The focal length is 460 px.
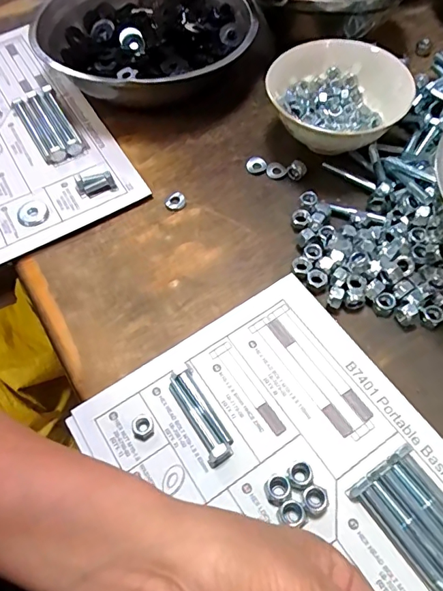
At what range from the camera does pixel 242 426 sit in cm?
36.1

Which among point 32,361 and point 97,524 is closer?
point 97,524

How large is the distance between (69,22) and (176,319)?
18.22 inches

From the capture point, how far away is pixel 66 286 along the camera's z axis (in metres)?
0.433

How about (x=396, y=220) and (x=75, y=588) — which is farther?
(x=396, y=220)

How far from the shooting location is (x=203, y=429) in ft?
1.163

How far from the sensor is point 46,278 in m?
0.432

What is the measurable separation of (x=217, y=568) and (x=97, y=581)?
5.5 centimetres

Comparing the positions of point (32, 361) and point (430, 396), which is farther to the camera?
point (32, 361)

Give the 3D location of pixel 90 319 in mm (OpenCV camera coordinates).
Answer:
(-118, 22, 418)

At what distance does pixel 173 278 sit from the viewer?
1.450ft

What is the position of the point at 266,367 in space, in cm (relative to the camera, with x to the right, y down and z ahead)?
(3.7, 6.0, 38.4)

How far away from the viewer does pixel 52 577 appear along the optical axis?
0.663 ft

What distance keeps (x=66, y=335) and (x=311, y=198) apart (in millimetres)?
272

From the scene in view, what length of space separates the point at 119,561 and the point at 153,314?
0.817 ft

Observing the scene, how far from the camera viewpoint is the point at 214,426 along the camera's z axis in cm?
35.7

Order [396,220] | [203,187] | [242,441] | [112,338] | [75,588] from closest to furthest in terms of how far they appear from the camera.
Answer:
[75,588] → [242,441] → [112,338] → [396,220] → [203,187]

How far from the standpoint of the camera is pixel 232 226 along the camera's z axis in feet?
1.545

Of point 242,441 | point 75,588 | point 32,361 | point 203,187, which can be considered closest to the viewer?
point 75,588

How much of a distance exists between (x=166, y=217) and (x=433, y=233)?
259mm

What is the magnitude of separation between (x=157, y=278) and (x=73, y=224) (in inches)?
4.36

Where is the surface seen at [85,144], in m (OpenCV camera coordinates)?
(-0.156, -0.173, 0.531)

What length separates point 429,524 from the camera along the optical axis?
31.3 centimetres
